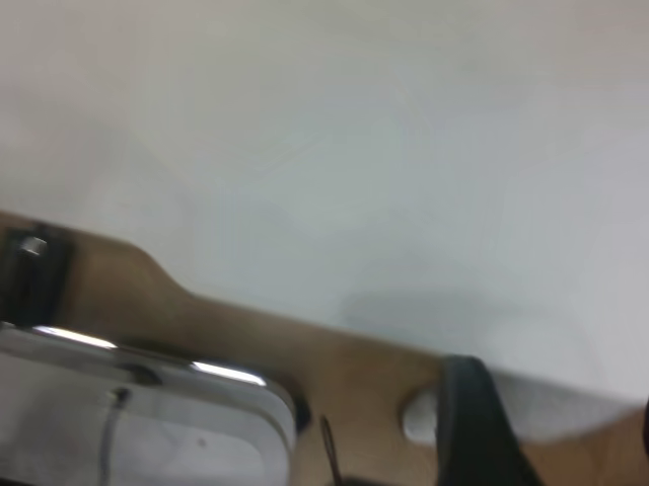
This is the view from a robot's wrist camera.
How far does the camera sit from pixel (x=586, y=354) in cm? Around 42.7 centimetres
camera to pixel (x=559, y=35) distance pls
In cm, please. Around 44.7 centimetres
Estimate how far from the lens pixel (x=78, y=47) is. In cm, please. Around 44.6 centimetres
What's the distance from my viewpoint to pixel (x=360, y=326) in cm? Around 42.8 centimetres
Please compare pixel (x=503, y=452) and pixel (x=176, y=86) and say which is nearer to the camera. Pixel (x=503, y=452)
